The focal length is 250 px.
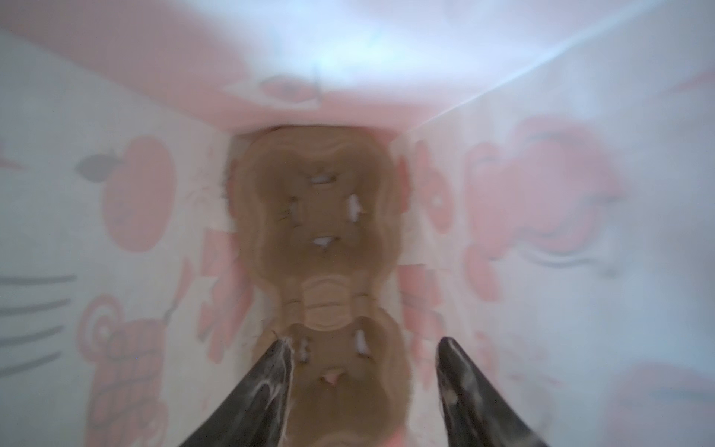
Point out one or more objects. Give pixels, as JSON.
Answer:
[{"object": "brown pulp cup carrier", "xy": [321, 216]}]

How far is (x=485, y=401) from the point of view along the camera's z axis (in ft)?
0.212

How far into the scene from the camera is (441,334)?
7.36 inches

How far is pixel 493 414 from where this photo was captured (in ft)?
0.200

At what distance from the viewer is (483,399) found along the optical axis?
65 mm

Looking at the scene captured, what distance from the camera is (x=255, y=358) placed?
7.07 inches

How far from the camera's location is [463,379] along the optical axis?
7.3cm

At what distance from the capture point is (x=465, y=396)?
7.0cm

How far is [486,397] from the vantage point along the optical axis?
0.066 meters

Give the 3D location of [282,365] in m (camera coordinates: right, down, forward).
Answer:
(-0.028, 0.051, 0.088)

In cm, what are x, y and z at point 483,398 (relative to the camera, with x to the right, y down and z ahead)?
(3.2, 4.6, 6.6)

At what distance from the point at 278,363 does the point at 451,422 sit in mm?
59
